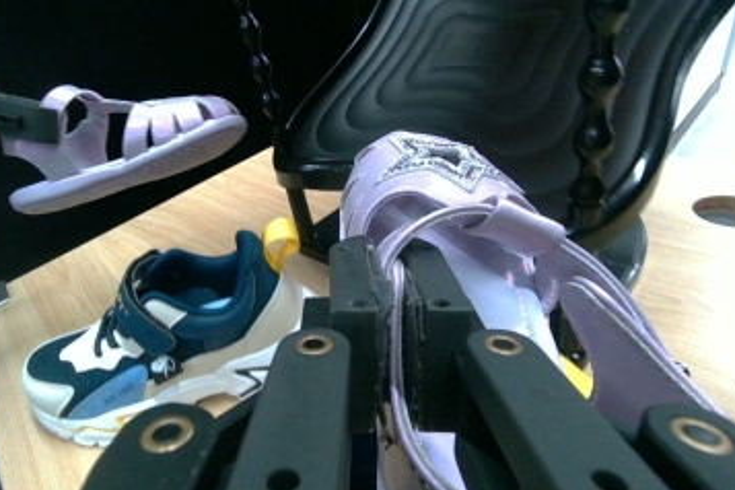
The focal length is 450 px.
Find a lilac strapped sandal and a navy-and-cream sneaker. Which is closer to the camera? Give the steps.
Lilac strapped sandal: pixel (184, 128), depth ≈ 30.3 cm
Navy-and-cream sneaker: pixel (178, 344), depth ≈ 27.3 cm
Depths: 27.3 < 30.3
Closer: navy-and-cream sneaker
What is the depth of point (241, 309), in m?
0.27
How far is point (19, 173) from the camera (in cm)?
104.9
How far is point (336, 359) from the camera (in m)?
0.07
